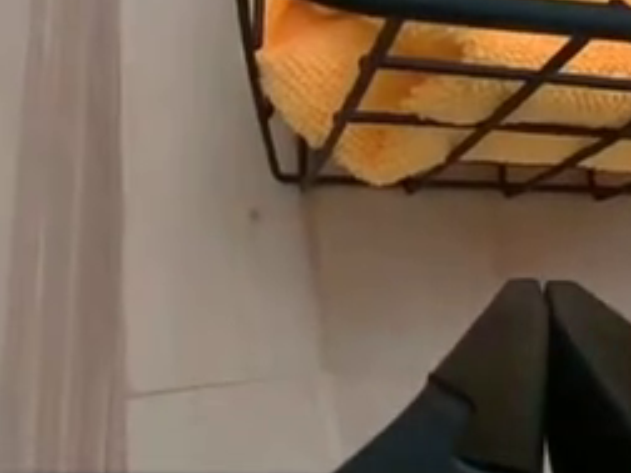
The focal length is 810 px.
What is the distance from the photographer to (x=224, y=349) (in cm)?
20.3

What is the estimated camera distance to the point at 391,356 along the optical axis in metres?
0.21

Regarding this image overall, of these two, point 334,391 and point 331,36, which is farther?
point 334,391

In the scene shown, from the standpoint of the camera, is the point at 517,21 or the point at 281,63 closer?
the point at 517,21

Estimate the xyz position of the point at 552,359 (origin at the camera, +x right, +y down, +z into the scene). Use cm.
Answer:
(2.5, 1.3, 8.3)

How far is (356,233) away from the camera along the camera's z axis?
21.8 centimetres

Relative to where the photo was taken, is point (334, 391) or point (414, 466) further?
point (334, 391)

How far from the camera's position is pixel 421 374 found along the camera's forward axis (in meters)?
0.21

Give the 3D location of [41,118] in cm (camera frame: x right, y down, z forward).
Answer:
(-6.7, -3.0, 22.0)

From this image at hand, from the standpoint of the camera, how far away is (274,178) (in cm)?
22.1

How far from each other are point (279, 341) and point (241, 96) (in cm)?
6.9

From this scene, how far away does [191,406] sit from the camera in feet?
0.65

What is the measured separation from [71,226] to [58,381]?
37 mm

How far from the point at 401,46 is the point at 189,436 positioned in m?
0.10

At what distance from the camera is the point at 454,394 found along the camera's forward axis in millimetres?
72

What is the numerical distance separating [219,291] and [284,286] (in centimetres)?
1.6

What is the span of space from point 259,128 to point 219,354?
6.1 centimetres

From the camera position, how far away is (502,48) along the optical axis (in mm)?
136

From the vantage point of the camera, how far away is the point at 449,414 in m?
0.07

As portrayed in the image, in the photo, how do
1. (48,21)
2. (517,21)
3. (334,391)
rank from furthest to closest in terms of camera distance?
(48,21)
(334,391)
(517,21)

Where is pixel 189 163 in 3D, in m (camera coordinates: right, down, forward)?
(-0.031, -0.019, 0.220)

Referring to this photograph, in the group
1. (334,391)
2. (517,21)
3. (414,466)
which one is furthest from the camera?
(334,391)

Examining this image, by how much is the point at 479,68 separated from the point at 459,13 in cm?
3.7
